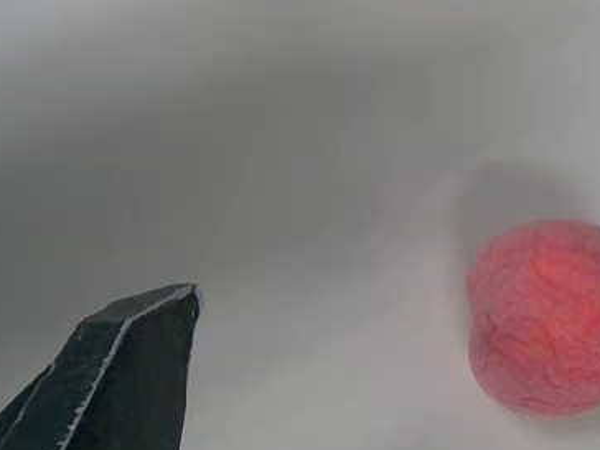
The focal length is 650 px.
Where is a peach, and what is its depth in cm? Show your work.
Position in the image: (553, 315)
Edges: (561, 220), (561, 416)
Span in the image = 416 - 220 = 196 px
Real span ~ 5.5 cm
Distance from the camera = focal length * real span / span in the image = 650 * 5.5 / 196 = 18.2 cm
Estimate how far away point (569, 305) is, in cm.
16.7
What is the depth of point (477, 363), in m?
0.198
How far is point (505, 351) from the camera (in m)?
0.176
